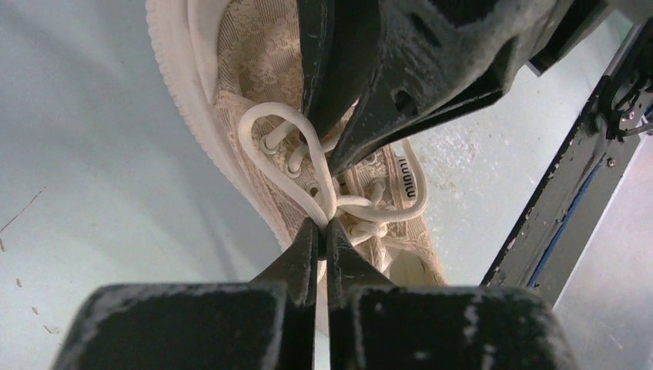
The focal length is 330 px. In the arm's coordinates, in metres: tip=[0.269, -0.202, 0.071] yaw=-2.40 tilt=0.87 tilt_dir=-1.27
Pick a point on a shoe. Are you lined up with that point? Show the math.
Shoe: at (225, 42)
Where the gripper would land, going straight down: (276, 203)
Offset right in the picture ≈ -0.037 m
Offset up in the picture ≈ 0.079 m
Picture right, in the arm's axes = (cos(yaw), sin(yaw)) = (cos(-2.40), sin(-2.40)) = (-0.737, -0.675)
Picture up, in the arm's axes = (-sin(yaw), cos(yaw)) = (0.675, -0.737)
Move = offset right × picture right + offset up × picture up = -0.037 × (-0.737, -0.675) + 0.079 × (0.675, -0.737) = (0.081, -0.033) m
New position = tip + move = (0.269, -0.202) + (0.081, -0.033) = (0.350, -0.235) m
Length of the move = √(0.081² + (-0.033)²) = 0.087 m
Lined up (within 0.02 m)? 0.087 ≥ 0.02, so no
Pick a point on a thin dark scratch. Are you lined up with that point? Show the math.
Thin dark scratch: at (15, 217)
Where the gripper would land, going straight down: (276, 203)
Offset right in the picture ≈ -0.125 m
Offset up in the picture ≈ 0.004 m
Picture right, in the arm's axes = (cos(yaw), sin(yaw)) = (cos(-2.40), sin(-2.40)) = (-0.737, -0.675)
Picture up, in the arm's axes = (-sin(yaw), cos(yaw)) = (0.675, -0.737)
Move = offset right × picture right + offset up × picture up = -0.125 × (-0.737, -0.675) + 0.004 × (0.675, -0.737) = (0.095, 0.081) m
New position = tip + move = (0.269, -0.202) + (0.095, 0.081) = (0.364, -0.121) m
Length of the move = √(0.095² + 0.081²) = 0.125 m
Lined up (within 0.02 m)? 0.125 ≥ 0.02, so no
